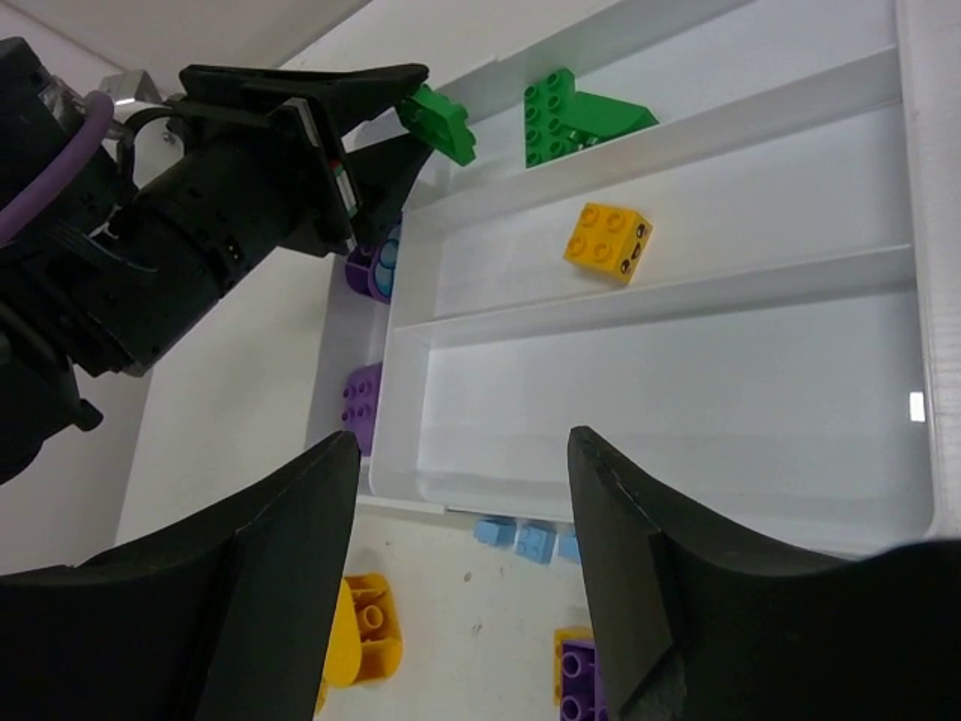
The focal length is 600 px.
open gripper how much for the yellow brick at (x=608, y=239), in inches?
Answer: 1.4 in
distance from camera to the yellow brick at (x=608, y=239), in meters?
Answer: 0.289 m
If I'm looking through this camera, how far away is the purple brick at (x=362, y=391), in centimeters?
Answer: 39.2 cm
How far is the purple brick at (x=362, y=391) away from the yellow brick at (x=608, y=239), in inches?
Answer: 7.5 in
